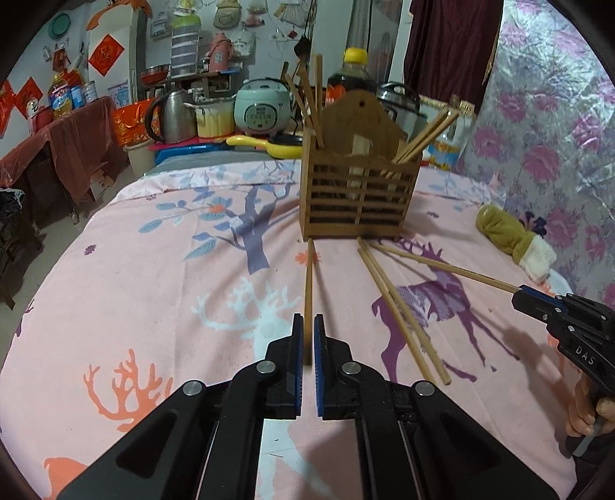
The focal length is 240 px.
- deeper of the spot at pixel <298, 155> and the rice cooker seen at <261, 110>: rice cooker seen at <261, 110>
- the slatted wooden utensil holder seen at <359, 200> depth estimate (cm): 28.2
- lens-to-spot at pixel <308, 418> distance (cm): 14.2
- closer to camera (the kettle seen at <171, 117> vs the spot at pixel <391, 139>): spot at pixel <391, 139>
